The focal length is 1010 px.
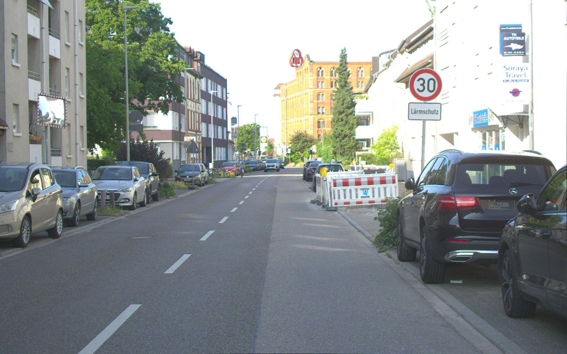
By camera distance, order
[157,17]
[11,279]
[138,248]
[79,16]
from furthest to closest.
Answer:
[157,17], [79,16], [138,248], [11,279]

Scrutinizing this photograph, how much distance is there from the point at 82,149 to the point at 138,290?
4006 centimetres

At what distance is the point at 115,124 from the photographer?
65.3 metres

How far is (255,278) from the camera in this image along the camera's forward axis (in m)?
12.8

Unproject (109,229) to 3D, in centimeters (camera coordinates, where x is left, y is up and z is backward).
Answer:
(390, -126, -2293)

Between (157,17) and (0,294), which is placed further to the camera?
(157,17)

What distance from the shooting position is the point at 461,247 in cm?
1162

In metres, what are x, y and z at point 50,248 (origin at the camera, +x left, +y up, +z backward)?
(4.16, -1.34, -18.16)

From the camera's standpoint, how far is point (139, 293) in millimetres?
11498

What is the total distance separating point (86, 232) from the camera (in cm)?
2221

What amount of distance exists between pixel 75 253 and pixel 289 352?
383 inches

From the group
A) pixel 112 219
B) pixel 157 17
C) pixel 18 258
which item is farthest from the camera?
pixel 157 17

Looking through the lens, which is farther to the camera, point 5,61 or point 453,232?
point 5,61

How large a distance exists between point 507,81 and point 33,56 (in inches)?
760

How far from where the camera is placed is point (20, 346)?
27.3ft

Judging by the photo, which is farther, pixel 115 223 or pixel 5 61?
pixel 5 61

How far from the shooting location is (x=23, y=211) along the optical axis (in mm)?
18384

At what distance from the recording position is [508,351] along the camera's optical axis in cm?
812

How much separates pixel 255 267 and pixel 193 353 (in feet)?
20.6

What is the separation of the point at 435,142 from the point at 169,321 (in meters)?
45.3

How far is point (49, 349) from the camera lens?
329 inches

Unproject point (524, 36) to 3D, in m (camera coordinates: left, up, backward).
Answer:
(-7.18, 4.04, -29.96)

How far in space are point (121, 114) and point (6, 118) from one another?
28213mm
